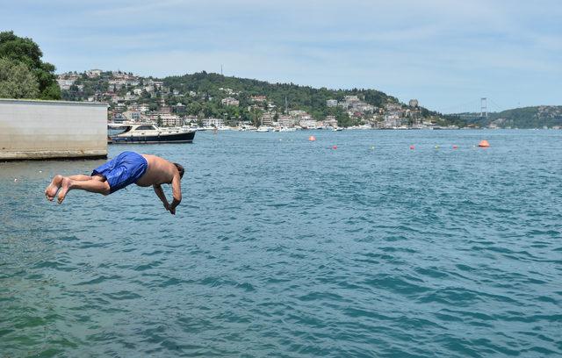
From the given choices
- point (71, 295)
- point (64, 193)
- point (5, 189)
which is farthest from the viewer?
point (5, 189)

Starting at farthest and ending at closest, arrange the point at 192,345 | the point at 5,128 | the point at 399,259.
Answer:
the point at 5,128
the point at 399,259
the point at 192,345

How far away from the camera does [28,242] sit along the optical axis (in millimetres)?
15078

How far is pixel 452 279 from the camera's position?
12500 mm

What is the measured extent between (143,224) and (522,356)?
13522 millimetres

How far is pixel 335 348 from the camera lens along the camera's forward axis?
8.59m

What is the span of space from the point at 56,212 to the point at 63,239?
5.04 m

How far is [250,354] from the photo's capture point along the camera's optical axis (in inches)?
326

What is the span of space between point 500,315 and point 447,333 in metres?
1.58

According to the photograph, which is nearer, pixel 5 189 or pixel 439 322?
pixel 439 322

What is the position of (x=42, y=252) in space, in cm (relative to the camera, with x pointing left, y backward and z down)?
(627, -1407, 193)

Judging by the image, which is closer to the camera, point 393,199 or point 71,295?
point 71,295

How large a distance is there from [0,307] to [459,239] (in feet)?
42.2

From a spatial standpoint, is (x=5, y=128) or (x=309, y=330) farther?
(x=5, y=128)

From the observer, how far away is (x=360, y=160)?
56281mm

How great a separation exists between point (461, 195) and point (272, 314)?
807 inches

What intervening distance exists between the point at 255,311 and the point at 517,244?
985 centimetres

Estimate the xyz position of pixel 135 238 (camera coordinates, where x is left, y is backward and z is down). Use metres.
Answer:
(4.44, -16.34, 1.81)

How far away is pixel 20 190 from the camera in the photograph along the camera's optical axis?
24.9 meters

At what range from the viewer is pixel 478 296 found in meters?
11.3

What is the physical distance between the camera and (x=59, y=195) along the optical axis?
22.2 ft

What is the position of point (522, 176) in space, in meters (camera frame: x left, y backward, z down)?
(-17.09, -37.78, -0.16)

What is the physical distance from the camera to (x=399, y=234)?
1762 centimetres
